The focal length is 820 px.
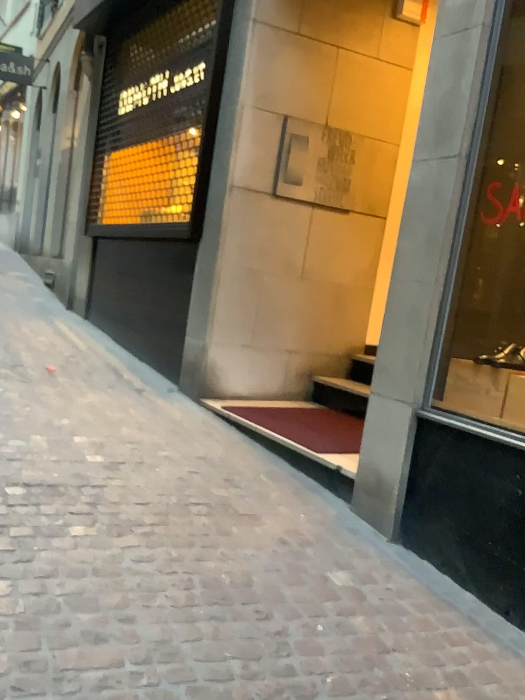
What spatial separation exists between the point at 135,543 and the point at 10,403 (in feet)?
5.94

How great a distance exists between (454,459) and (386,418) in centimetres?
40

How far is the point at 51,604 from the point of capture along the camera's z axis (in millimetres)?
2418

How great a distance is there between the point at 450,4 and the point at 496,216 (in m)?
0.93

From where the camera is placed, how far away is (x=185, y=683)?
2.12 meters

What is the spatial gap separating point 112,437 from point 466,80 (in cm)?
237

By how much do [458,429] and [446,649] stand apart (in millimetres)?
891

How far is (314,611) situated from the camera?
2662 millimetres

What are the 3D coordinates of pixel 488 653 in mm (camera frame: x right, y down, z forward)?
(720, 967, 2581)

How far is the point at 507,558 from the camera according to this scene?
2.87 meters

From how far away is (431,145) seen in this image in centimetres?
346

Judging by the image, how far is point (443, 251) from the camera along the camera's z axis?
3376mm

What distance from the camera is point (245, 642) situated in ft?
7.83

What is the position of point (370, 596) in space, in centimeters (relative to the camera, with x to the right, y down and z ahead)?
(38, 87, 285)

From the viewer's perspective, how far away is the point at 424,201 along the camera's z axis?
11.3 ft

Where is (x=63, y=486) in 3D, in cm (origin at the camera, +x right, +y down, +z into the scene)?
(-84, 58, 340)

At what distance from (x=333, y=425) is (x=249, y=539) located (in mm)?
1759

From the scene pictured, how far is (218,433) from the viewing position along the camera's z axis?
15.3 ft
